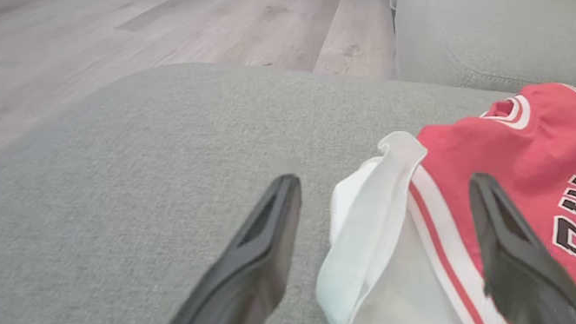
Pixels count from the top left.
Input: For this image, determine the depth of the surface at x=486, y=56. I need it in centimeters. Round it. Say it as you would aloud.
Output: fifty-seven centimetres
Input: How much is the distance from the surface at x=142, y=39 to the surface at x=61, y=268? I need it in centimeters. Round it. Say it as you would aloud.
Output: one hundred forty-six centimetres
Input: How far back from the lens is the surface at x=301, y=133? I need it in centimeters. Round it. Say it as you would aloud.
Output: thirty-one centimetres
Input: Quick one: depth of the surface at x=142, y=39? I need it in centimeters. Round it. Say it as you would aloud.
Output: one hundred fifty-five centimetres
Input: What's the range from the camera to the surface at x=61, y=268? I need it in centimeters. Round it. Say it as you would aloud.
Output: twenty-two centimetres
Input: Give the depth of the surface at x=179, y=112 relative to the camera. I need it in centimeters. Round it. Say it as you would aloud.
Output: thirty-five centimetres
